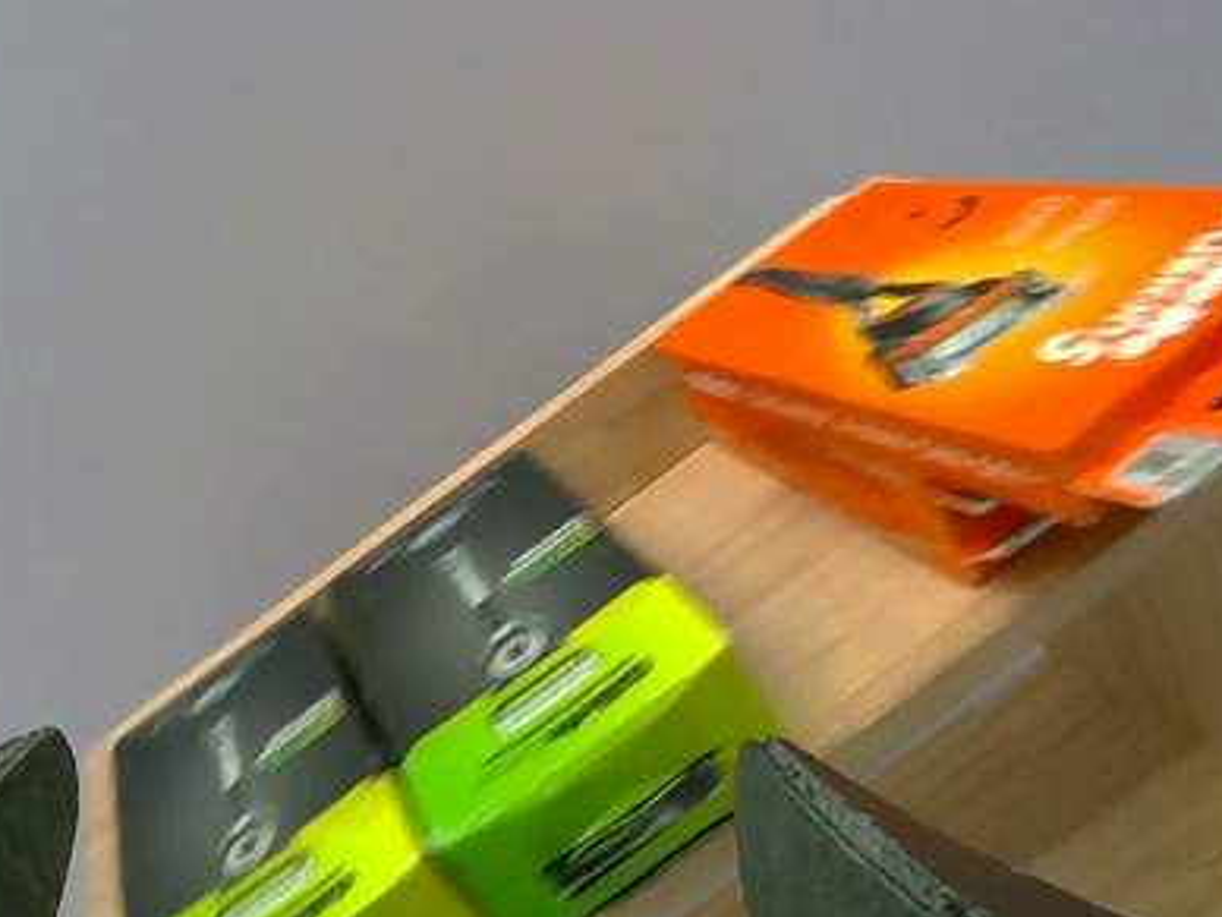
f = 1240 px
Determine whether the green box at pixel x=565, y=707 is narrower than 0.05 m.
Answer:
No
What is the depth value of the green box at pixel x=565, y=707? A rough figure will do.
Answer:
About 0.35 m
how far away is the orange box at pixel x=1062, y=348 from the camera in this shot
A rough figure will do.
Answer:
About 0.31 m
